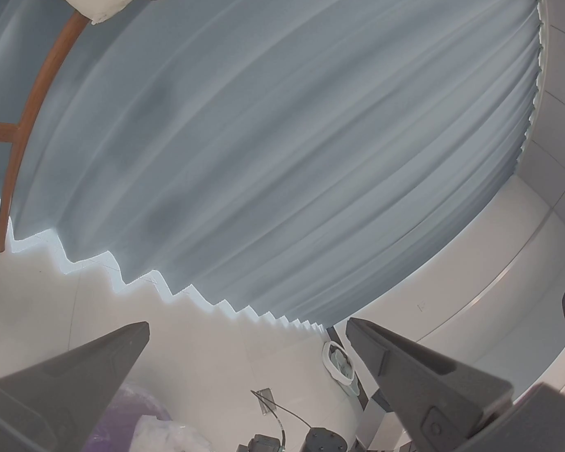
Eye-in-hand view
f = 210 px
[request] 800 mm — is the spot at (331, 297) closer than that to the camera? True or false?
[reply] false
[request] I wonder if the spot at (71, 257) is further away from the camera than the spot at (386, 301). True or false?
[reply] false
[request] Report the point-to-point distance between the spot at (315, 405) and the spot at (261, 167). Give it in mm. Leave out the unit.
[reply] 1438
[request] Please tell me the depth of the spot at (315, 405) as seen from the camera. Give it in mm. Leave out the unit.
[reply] 1114
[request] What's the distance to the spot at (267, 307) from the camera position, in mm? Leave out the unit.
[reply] 1225
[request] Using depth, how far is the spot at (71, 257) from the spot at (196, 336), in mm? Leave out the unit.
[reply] 552
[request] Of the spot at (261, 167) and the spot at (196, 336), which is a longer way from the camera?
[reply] spot at (196, 336)
